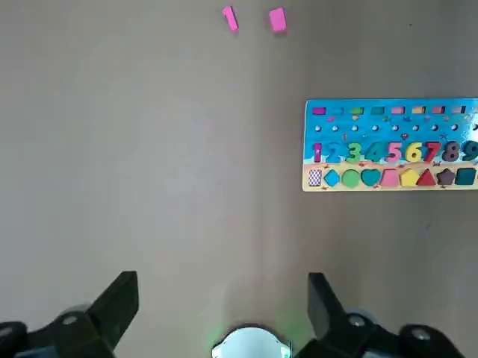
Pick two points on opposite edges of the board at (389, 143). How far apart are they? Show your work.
True size: about 17.6 cm
Opposite edges: (389, 99), (390, 189)
Size in pixels = sqrt((390 - 389)^2 + (189 - 99)^2) = 90 px
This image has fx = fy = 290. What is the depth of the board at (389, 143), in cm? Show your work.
Depth = focal length * true size / size in pixels = 290 * 17.6 / 90 = 56.7 cm
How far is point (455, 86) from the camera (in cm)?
52.4
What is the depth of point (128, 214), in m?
0.60
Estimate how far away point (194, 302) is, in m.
0.66
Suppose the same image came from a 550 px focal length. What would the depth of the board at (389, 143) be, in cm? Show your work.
Depth = focal length * true size / size in pixels = 550 * 17.6 / 90 = 107.6 cm
